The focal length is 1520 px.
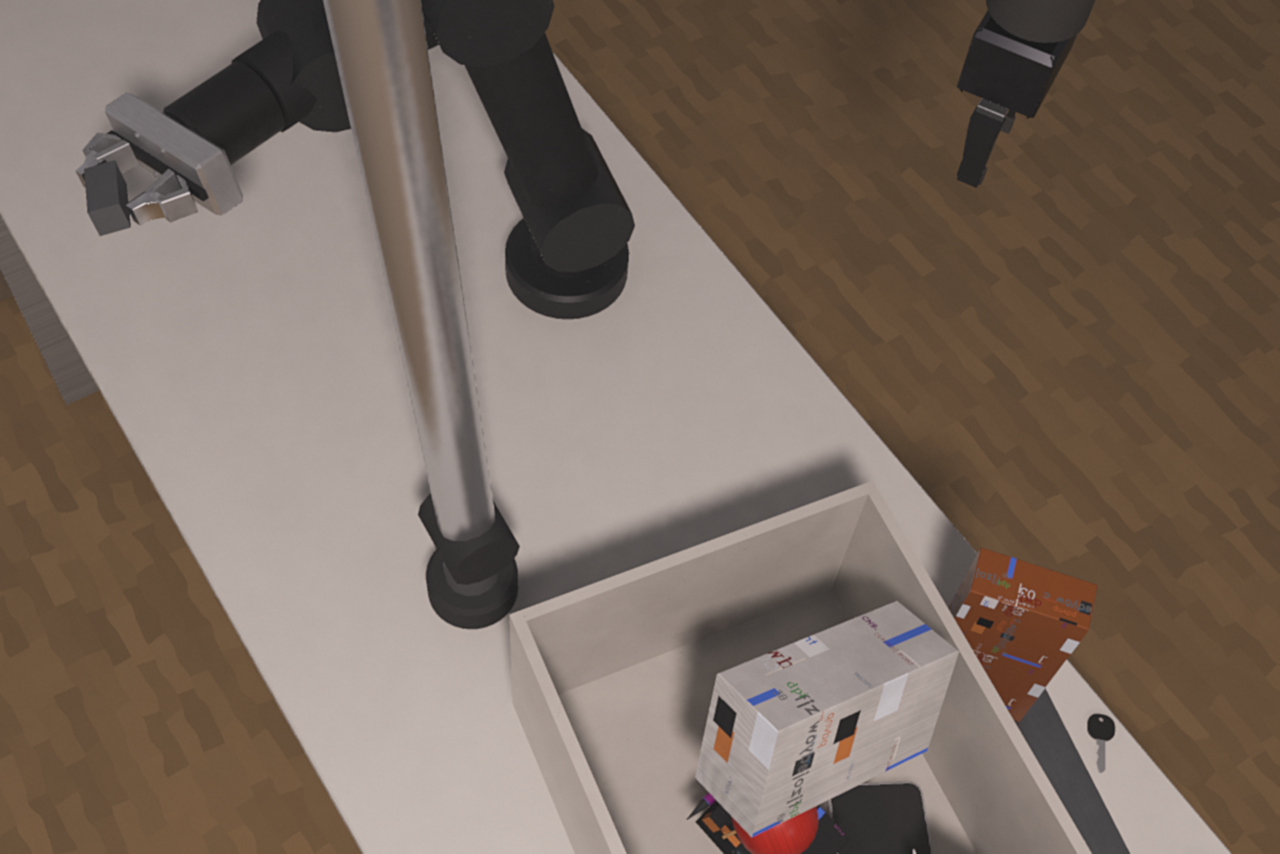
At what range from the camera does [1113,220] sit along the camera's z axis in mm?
2491

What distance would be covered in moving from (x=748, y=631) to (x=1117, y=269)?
140.5cm

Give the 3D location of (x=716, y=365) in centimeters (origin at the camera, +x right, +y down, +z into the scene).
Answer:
(7.2, -5.8, 142.6)

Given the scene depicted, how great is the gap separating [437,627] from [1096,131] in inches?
69.45

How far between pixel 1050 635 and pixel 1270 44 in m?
2.002

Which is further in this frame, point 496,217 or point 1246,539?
point 1246,539

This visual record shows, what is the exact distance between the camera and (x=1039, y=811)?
1.061 m

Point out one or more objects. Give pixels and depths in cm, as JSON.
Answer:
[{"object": "box", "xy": [1021, 623], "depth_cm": 112.1}]

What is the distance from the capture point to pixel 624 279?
4.753 ft

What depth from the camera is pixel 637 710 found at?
1238 millimetres

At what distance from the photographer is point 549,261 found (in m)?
1.363

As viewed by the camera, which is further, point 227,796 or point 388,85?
point 227,796

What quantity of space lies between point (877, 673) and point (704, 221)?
1505 millimetres

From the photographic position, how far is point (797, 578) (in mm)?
1252

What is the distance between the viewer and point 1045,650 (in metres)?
1.142

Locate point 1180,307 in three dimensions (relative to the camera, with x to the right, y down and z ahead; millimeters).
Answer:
(856, -189, 2404)

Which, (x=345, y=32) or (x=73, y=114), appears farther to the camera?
(x=73, y=114)

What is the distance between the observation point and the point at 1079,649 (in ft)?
6.820
